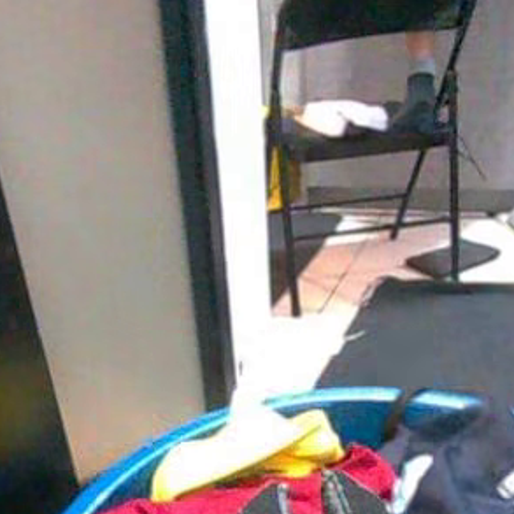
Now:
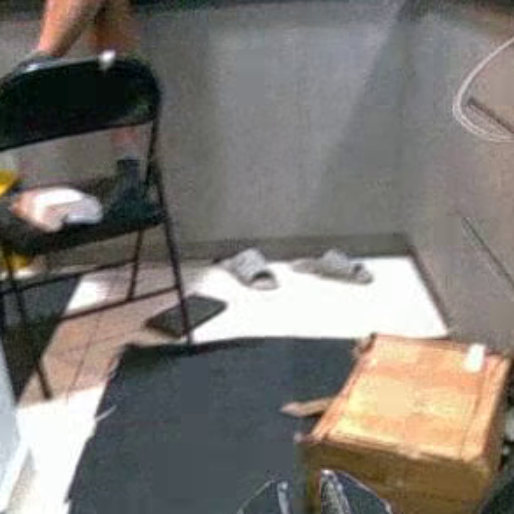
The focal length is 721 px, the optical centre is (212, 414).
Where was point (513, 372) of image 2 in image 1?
out of view
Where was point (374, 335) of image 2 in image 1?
out of view
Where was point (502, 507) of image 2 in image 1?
out of view
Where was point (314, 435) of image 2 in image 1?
out of view
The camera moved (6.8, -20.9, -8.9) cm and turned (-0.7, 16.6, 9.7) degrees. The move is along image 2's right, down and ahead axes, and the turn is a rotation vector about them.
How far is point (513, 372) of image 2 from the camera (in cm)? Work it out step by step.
Same point in image 1: out of view, so can't triangulate
Depth by eye ≈ 139.8 cm
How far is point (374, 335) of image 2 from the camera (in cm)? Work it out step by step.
Same point in image 1: out of view, so can't triangulate
Depth by eye ≈ 148.9 cm
